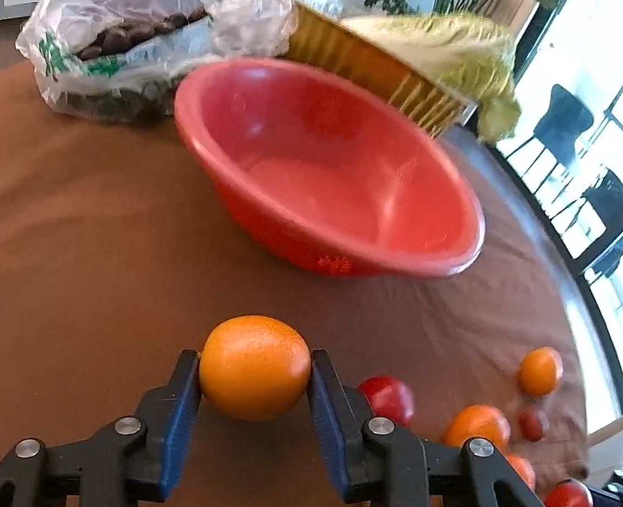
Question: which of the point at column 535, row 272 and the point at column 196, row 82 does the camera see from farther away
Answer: The point at column 535, row 272.

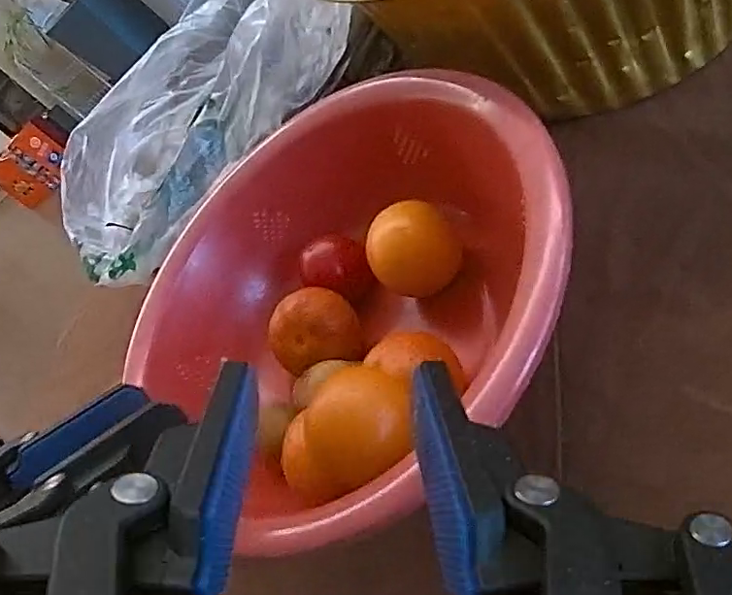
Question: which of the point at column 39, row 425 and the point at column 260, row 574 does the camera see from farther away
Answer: The point at column 39, row 425.

